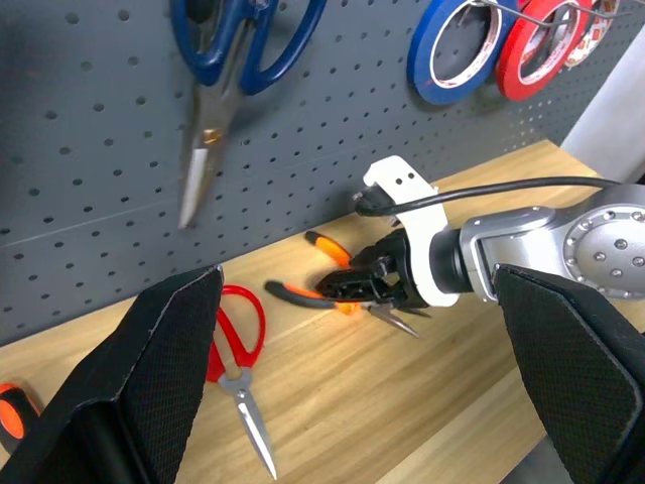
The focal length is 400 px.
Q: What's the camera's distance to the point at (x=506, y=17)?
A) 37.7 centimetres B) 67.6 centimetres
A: A)
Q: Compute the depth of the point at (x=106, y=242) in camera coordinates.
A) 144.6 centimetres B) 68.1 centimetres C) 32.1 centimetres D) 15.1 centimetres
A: C)
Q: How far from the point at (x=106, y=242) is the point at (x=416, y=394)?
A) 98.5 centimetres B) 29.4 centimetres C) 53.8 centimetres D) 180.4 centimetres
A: B)
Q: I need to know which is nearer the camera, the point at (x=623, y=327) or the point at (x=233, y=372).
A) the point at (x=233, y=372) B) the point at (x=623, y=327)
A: B)
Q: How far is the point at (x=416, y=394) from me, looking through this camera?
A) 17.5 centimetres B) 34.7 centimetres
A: B)
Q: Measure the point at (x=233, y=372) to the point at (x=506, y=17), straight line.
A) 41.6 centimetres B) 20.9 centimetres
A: A)
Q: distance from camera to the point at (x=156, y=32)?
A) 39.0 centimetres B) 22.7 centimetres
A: B)
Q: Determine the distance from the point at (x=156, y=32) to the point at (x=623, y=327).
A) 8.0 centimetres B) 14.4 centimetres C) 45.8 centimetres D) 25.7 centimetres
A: D)
